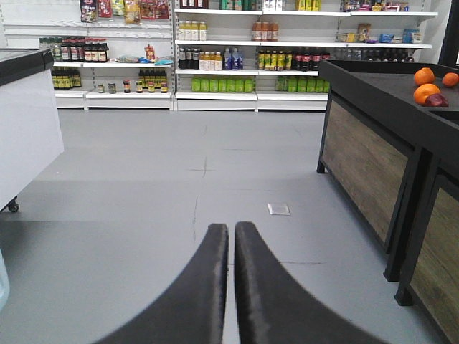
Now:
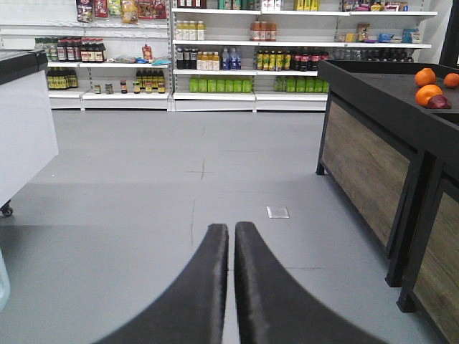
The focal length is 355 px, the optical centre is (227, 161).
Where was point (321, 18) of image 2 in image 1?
[322, 18]
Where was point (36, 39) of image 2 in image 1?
[41, 39]
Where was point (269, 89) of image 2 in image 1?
[270, 88]
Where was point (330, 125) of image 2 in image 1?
[330, 124]
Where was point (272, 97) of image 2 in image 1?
[273, 97]
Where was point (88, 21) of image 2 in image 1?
[92, 22]
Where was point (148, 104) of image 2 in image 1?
[151, 103]
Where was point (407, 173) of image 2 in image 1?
[404, 170]
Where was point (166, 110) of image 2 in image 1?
[168, 109]
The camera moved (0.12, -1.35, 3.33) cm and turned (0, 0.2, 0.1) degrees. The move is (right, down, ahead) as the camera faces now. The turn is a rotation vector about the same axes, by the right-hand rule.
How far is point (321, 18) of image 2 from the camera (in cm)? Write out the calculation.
In image 1: (322, 18)
Lens distortion: small
With the camera's turn undone = (322, 18) rotated by (0, -0.2, -0.1) degrees = (320, 18)
Shift in x = 320 - 321 = -1 px, too small to triangulate
Depth by eye ≈ 393.6 cm
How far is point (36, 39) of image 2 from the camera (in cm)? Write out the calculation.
In image 1: (41, 39)
Lens distortion: small
With the camera's turn undone = (41, 39) rotated by (0, -0.2, -0.1) degrees = (39, 39)
Shift in x = 39 - 36 = 3 px, too small to triangulate
Depth by eye ≈ 381.6 cm
